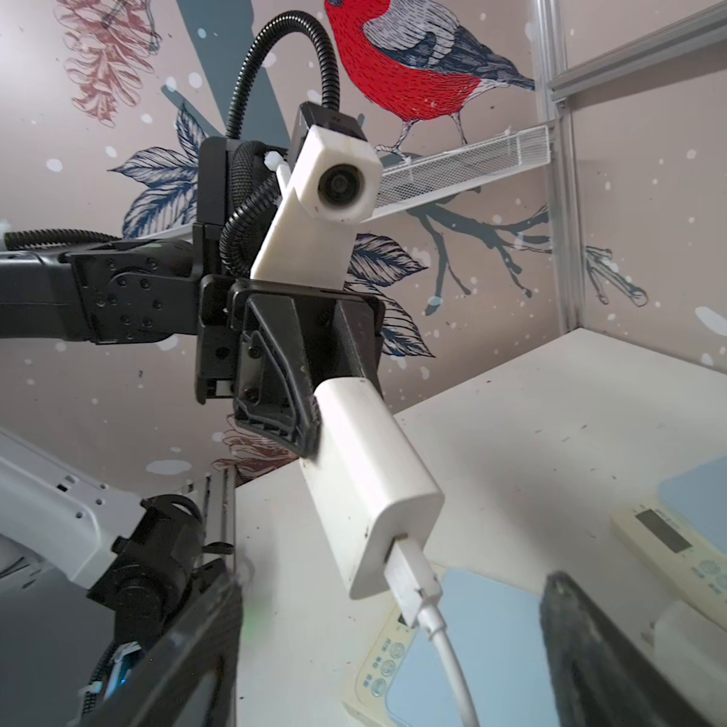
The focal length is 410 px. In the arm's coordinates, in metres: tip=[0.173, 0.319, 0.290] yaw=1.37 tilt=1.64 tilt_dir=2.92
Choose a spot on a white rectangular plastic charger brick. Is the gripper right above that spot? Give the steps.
White rectangular plastic charger brick: at (717, 672)
Spot straight below the gripper: below the image
Offset right in the image: about 0.160 m
Offset up in the image: about 0.098 m
Image right, in the arm's axes = (cos(yaw), sin(yaw)) = (cos(1.37), sin(1.37)) = (0.199, 0.980)
Image up, in the arm's axes = (-sin(yaw), cos(yaw)) = (-0.980, 0.199)
Move = offset right * image right + offset up * image up = 0.160 * (0.199, 0.980) + 0.098 * (-0.980, 0.199) = (-0.064, 0.176) m
New position = tip + move = (0.173, 0.319) + (-0.064, 0.176) = (0.109, 0.495) m
Distance to move = sqrt((-0.064)^2 + 0.176^2) = 0.187 m
Lined up (within 0.02 m)? 0.187 >= 0.02, so no
